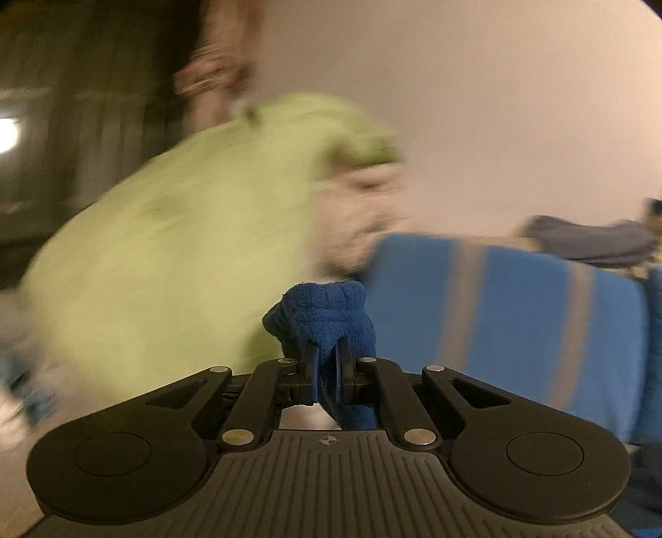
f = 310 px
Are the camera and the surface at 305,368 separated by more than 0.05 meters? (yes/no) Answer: yes
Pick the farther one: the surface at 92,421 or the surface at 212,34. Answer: the surface at 212,34
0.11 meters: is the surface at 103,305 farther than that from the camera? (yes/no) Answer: yes
